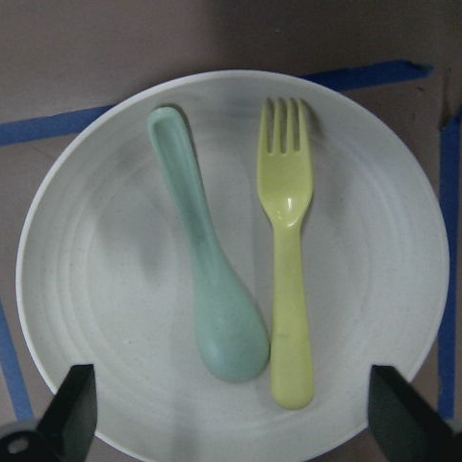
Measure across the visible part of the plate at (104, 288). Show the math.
Real size ≈ 20.6 cm
Edge pixels: (17, 266), (448, 266)
Size in pixels = 448 − 17 = 431 px
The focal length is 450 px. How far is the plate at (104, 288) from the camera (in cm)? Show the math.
Depth = focal length × real size / size in pixels = 450 × 20.6 / 431 = 21.5 cm
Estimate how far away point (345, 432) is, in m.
0.240
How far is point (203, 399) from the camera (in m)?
0.247
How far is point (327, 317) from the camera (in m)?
0.241
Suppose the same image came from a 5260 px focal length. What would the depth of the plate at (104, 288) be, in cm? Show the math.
Depth = focal length × real size / size in pixels = 5260 × 20.6 / 431 = 251.4 cm
